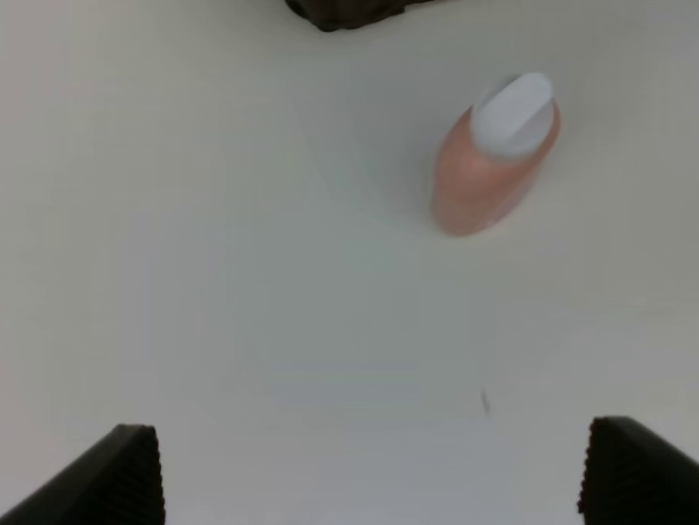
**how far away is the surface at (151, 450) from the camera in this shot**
0.119 metres

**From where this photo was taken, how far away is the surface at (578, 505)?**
0.307 metres

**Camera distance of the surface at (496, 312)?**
0.327 metres

